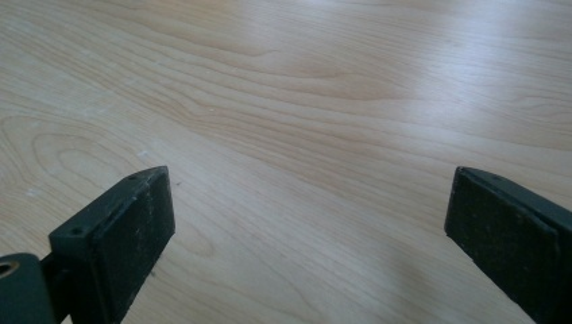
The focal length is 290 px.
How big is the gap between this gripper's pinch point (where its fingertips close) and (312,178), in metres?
0.026

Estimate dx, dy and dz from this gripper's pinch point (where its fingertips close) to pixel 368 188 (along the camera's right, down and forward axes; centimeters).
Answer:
(2.9, 0.6, 2.1)

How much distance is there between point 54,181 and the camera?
0.143 m

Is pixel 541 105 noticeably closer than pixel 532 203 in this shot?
No

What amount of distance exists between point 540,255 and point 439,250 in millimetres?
54

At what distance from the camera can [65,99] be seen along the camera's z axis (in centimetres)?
17.9

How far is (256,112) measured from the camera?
0.165m

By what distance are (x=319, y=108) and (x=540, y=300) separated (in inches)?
4.84

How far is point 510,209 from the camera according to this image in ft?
0.233

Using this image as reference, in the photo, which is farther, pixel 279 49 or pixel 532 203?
pixel 279 49

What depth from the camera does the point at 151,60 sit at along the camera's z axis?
200 millimetres

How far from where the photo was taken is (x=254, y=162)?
0.474ft

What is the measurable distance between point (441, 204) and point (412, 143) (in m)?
0.035

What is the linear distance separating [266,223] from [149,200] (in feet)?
0.187

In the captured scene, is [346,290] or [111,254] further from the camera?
[346,290]

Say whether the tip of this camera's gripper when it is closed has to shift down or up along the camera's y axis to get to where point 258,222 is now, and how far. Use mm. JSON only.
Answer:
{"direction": "down", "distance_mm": 19}

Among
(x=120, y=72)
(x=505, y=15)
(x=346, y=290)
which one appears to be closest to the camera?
(x=346, y=290)

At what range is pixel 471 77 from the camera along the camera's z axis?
176 mm

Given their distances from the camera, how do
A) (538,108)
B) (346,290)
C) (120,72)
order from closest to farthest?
1. (346,290)
2. (538,108)
3. (120,72)

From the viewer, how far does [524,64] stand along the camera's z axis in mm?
181

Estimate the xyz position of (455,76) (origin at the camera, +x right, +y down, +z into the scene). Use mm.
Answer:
(103, -52, 177)

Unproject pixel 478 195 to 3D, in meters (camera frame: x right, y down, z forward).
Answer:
(0.053, 0.009, 0.081)

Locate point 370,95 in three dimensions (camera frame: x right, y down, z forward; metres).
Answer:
(0.049, -0.039, 0.170)

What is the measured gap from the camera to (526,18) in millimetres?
212

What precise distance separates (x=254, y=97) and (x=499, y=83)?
0.145 metres

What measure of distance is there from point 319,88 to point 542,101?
0.124 metres

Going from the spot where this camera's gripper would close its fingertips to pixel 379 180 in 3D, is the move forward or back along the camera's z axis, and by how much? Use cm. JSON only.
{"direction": "forward", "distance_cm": 2.3}
